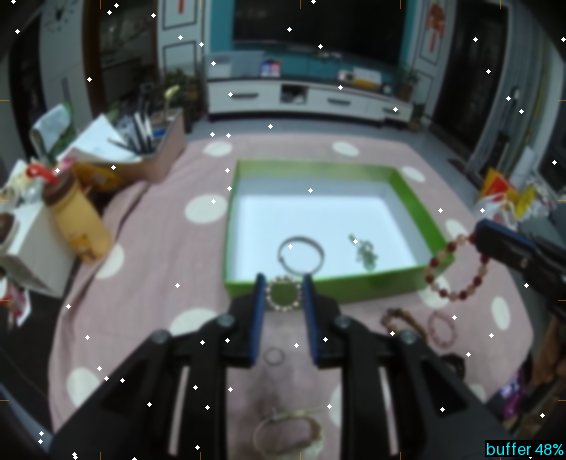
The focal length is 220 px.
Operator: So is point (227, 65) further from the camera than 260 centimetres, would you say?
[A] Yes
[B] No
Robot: [B]
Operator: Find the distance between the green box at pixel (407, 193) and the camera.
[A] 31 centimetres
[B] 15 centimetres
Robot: [A]
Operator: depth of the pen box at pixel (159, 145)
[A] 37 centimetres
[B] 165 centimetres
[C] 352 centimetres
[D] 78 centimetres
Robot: [A]
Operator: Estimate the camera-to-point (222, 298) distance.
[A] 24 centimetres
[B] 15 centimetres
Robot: [A]
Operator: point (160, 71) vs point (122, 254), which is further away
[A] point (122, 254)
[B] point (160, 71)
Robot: [B]
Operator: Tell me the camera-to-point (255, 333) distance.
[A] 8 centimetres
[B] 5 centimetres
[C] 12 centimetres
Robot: [A]
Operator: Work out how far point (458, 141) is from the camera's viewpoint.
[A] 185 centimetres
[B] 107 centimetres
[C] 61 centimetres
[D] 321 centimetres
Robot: [A]
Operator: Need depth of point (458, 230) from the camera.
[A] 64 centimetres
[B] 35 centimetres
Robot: [B]
